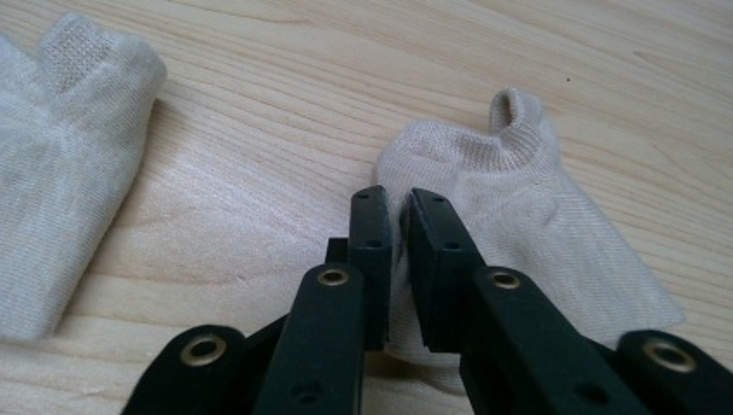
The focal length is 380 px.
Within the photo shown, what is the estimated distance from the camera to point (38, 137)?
10.1 centimetres

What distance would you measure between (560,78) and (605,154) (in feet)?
0.142

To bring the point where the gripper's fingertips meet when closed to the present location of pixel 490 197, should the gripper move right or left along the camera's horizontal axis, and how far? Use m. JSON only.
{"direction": "right", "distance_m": 0.031}

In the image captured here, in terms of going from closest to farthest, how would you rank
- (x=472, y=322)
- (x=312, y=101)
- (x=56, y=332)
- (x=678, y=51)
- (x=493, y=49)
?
(x=472, y=322) → (x=56, y=332) → (x=312, y=101) → (x=493, y=49) → (x=678, y=51)

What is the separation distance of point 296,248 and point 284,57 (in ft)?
0.269

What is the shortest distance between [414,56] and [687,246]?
0.131m

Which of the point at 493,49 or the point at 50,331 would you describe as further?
the point at 493,49

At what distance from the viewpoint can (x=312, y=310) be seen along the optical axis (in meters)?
0.062

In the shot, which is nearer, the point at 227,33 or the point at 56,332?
the point at 56,332

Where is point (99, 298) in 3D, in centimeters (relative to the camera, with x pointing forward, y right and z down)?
(9.9, -7.1, 2.4)

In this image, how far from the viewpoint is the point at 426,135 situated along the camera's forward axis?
126 mm

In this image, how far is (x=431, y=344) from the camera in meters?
0.080

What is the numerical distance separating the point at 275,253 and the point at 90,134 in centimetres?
6.1

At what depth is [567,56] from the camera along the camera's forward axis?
0.601 feet

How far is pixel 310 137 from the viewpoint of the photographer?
134mm

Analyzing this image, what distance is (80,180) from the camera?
3.96 inches

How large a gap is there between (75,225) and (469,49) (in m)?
0.164

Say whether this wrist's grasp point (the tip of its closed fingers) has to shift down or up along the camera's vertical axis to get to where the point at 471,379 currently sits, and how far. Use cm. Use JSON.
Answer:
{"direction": "down", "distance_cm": 2.7}

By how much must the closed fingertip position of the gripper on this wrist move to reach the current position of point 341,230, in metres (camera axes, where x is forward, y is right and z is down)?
(0.006, -0.017, 0.001)

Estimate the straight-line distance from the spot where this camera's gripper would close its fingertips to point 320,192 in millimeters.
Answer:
29

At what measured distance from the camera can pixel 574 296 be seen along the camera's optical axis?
4.00 inches

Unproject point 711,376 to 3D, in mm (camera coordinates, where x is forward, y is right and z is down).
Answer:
(52, 48, 24)

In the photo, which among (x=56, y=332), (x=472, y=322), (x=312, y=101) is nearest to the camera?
(x=472, y=322)

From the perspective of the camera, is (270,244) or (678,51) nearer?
(270,244)

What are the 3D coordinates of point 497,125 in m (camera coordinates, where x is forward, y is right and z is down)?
(0.139, 0.049, -0.030)

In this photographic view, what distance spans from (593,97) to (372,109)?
106mm

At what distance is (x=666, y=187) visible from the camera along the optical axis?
0.501ft
